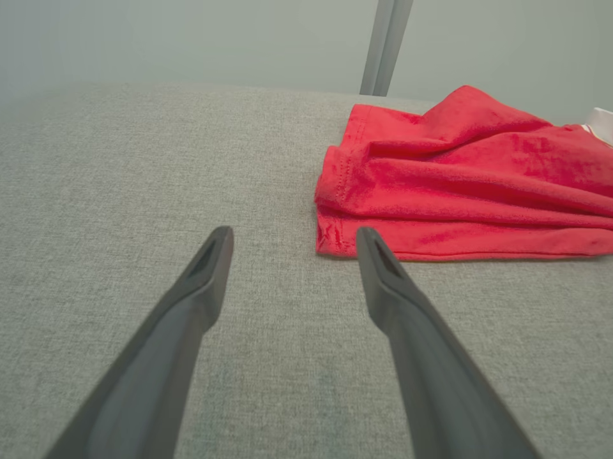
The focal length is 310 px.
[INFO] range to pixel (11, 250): 171 mm.
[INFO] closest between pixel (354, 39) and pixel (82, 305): Pixel (82, 305).
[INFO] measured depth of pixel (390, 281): 82 mm.
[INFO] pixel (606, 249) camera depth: 209 mm.
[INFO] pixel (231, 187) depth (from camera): 228 mm.
